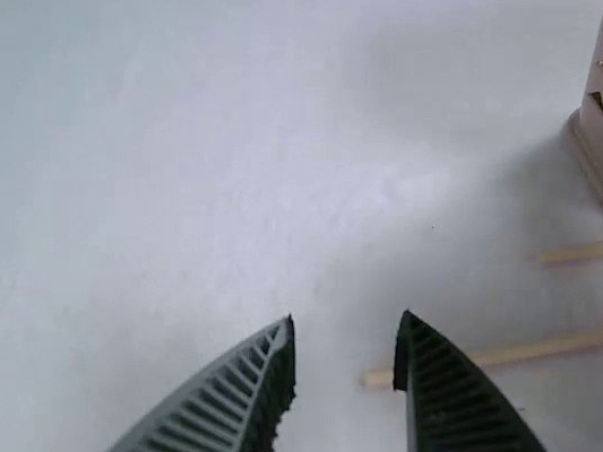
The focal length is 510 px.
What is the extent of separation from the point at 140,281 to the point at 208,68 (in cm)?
11.9

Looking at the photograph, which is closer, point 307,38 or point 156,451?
point 156,451

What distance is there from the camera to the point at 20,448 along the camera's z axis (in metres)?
0.189

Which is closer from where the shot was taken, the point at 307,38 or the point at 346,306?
the point at 346,306

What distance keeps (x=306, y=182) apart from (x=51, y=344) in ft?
0.397

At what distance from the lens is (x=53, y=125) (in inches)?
10.56

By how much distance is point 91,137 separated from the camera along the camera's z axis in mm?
258

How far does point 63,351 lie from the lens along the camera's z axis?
0.669ft

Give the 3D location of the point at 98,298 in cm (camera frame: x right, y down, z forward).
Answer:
(-8.2, 3.0, 21.2)

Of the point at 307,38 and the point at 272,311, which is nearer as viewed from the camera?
the point at 272,311

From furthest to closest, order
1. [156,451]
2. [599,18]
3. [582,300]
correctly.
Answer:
[599,18]
[582,300]
[156,451]

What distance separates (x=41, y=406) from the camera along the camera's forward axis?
0.195 metres

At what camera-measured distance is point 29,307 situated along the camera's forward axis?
0.710 ft

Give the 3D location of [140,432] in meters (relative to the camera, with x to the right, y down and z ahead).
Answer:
(-0.029, 0.037, 0.094)

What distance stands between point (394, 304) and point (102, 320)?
0.115 meters

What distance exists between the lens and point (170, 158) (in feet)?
0.788

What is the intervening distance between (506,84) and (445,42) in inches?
1.47

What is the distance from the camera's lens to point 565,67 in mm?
222

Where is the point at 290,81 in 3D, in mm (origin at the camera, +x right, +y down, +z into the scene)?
(-5, -70, 249)

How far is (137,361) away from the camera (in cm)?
19.6

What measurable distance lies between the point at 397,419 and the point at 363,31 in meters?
0.184

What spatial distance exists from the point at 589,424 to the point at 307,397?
9.0 cm

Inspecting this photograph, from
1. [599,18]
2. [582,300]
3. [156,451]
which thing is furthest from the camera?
[599,18]
